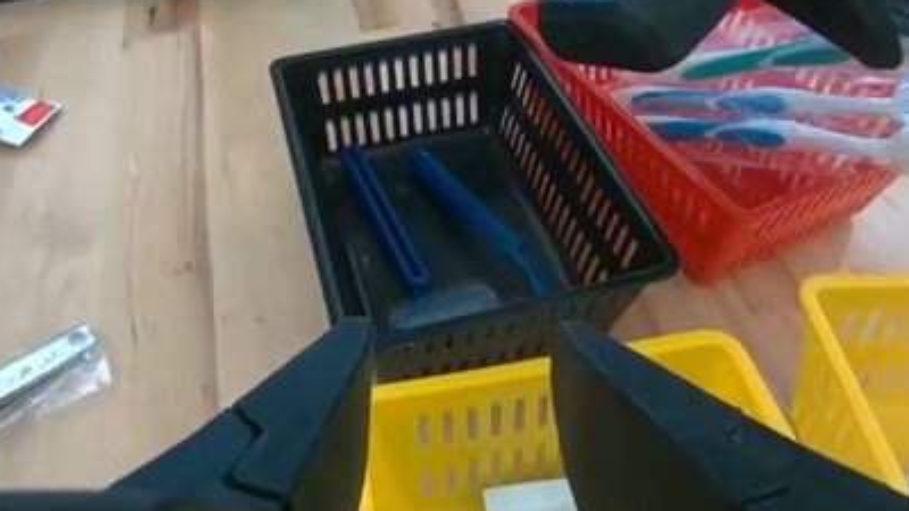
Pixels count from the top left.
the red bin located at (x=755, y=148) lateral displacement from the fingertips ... 0.126 meters to the right
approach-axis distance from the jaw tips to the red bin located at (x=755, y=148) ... 0.185 meters
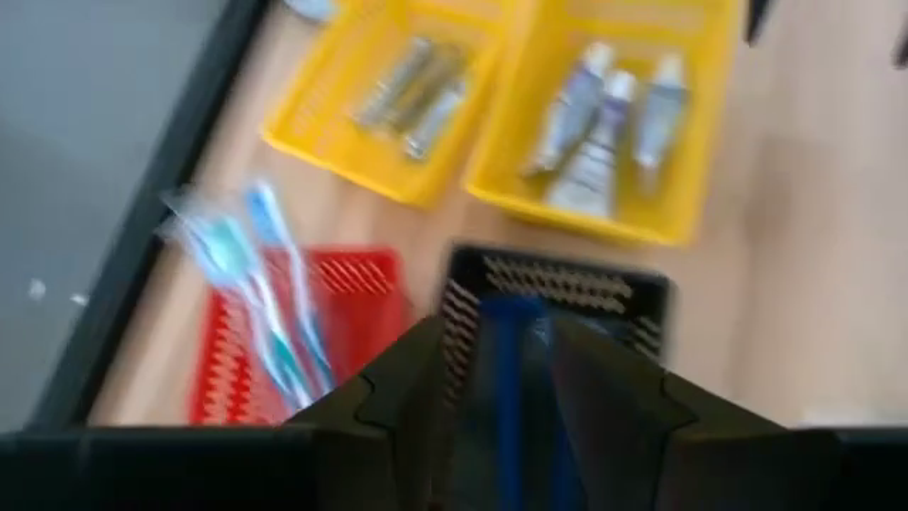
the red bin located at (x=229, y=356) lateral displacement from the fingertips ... 0.135 meters to the left
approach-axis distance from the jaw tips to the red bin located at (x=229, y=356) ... 0.118 meters
